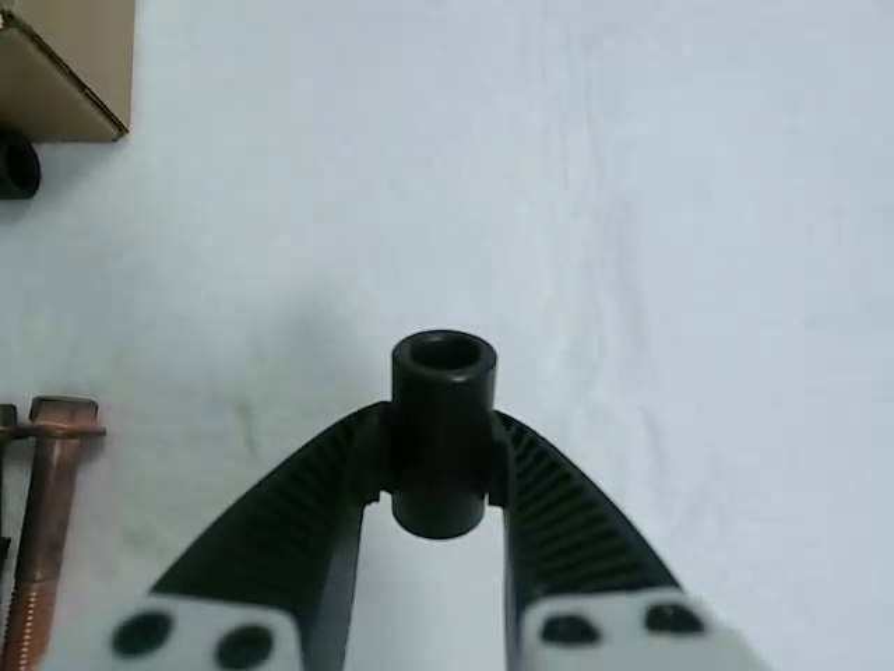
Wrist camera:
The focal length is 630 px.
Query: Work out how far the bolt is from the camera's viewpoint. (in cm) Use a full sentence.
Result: Measured from the camera, the bolt is 16.1 centimeters away.
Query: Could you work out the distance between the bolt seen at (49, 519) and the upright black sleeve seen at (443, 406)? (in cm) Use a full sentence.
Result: The distance from the bolt to the upright black sleeve is 11.6 centimeters.
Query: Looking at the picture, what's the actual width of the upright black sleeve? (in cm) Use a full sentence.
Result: For the upright black sleeve, the width is 2.2 centimeters.
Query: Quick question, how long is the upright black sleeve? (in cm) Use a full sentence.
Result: From one end to the other, the upright black sleeve is roughly 4.4 centimeters.
